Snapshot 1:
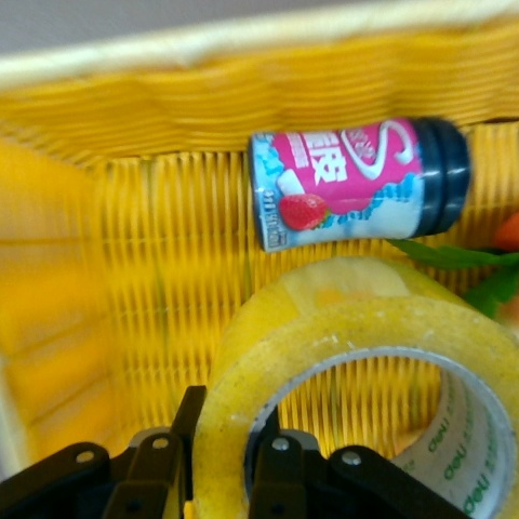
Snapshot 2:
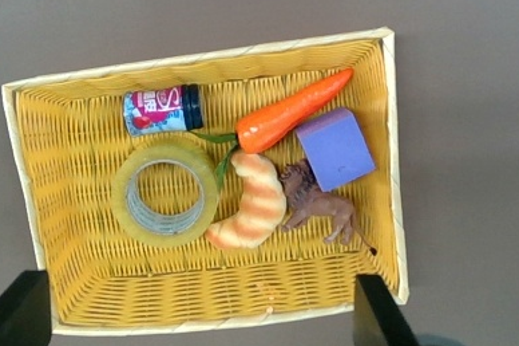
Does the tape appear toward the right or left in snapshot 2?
Left.
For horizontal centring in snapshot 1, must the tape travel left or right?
Left.
